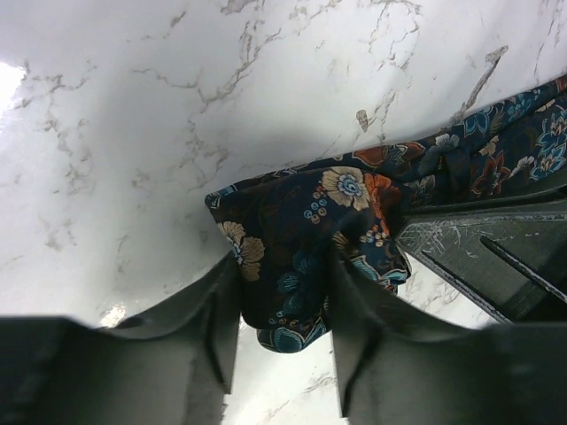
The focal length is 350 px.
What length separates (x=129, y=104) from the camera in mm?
113

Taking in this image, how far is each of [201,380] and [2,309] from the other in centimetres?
8.9

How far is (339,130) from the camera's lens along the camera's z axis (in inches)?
6.15

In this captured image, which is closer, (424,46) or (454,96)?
(424,46)

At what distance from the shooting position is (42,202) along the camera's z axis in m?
0.11

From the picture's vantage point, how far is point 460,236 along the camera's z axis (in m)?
0.14

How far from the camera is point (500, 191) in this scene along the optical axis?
20.8 centimetres

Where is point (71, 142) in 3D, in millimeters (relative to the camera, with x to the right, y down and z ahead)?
(-69, -22, 109)

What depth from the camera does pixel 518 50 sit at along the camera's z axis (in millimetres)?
195

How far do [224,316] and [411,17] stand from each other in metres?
0.15

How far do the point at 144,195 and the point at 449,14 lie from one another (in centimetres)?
16.0

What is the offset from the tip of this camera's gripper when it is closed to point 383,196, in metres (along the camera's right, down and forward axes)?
(0.043, -0.026, 0.004)

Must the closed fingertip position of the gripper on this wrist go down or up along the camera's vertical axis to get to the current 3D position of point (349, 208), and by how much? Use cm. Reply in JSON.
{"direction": "up", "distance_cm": 2.1}

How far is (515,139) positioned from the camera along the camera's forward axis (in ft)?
0.66

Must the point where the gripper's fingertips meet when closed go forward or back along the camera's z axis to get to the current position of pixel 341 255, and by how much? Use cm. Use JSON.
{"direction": "back", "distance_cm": 2.0}

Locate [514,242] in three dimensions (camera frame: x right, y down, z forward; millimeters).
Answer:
(92, 12, 141)

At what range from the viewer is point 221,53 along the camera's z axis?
0.12 m

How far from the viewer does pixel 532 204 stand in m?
0.14

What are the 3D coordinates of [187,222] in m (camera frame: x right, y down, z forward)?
(-0.040, 0.004, 0.136)

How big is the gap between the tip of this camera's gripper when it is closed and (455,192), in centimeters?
9.7

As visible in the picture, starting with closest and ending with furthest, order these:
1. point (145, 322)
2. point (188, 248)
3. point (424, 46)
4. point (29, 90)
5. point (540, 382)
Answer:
point (540, 382) < point (145, 322) < point (29, 90) < point (188, 248) < point (424, 46)

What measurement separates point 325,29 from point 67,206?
115 millimetres

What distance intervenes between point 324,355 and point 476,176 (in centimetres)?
13.3

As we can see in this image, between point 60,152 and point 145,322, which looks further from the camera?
point 60,152

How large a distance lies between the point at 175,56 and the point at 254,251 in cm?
7.2

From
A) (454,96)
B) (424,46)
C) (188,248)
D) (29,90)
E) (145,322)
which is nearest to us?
(145,322)

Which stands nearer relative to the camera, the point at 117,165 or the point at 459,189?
the point at 117,165
